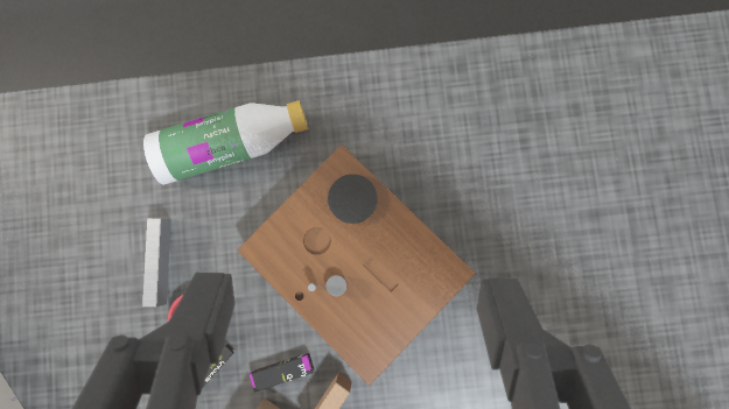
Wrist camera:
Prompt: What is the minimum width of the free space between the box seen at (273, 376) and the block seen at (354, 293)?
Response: 27 mm

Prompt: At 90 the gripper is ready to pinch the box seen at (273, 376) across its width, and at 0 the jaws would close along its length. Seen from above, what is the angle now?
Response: 19°

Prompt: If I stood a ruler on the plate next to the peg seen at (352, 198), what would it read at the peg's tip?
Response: 7 mm

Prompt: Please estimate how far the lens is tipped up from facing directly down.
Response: 4°

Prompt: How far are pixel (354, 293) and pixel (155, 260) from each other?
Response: 195 mm

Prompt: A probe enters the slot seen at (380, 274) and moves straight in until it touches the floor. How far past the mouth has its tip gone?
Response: 3 mm

